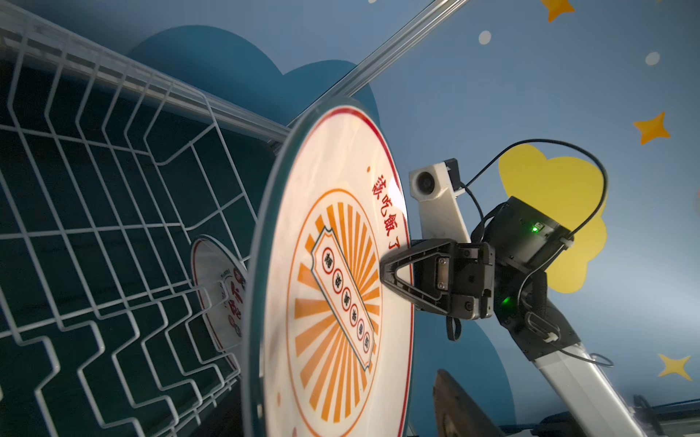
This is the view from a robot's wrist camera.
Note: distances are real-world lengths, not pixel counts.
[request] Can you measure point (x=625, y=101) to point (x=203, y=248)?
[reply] 32.1 inches.
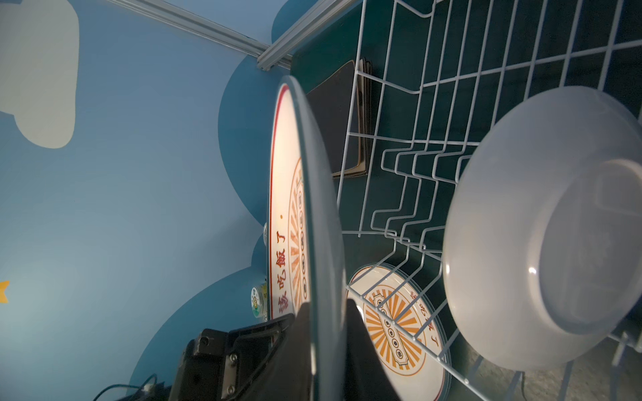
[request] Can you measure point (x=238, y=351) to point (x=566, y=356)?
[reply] 9.3 inches.
